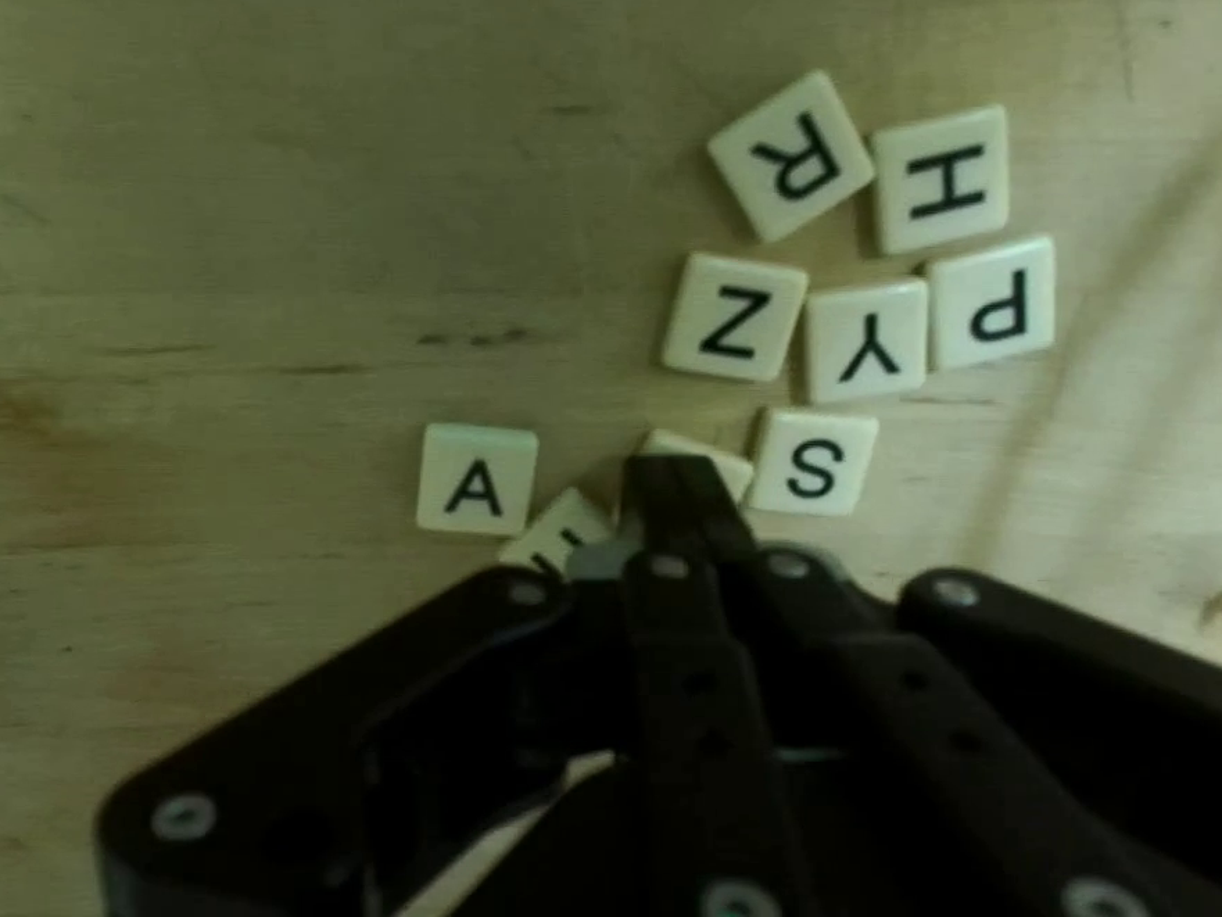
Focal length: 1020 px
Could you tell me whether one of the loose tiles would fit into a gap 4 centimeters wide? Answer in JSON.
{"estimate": true}
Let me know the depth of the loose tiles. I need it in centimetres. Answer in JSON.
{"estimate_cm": 15.9}
